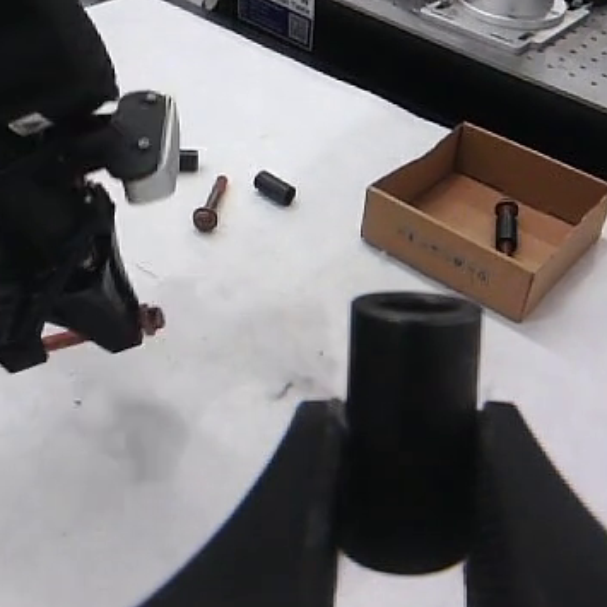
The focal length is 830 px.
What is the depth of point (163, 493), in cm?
47.3
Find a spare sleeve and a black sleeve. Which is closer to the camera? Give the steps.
Spare sleeve: at (274, 187), depth ≈ 69.3 cm
Black sleeve: at (414, 359), depth ≈ 10.8 cm
Compare the depths: 10.8 < 69.3
Closer: black sleeve
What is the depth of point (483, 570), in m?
0.099
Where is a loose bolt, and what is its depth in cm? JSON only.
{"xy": [207, 211], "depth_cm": 65.5}
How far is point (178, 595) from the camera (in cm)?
7.1
